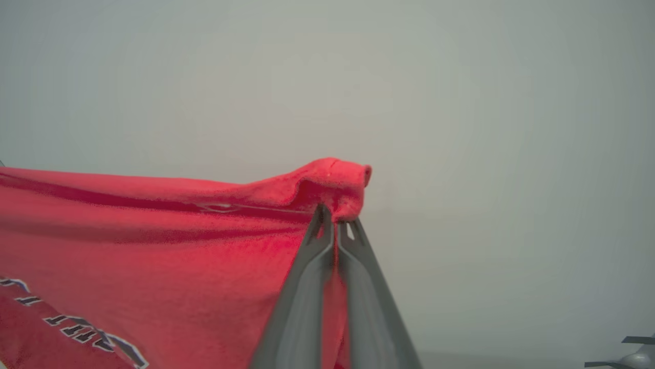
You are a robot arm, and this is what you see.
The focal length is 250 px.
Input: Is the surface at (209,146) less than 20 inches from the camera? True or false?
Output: True.
